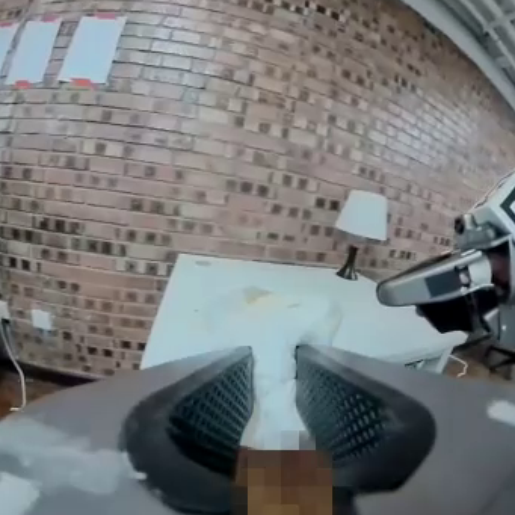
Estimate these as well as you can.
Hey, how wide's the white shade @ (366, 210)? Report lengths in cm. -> about 16.7 centimeters
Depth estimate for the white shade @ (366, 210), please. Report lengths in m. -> about 0.835 meters
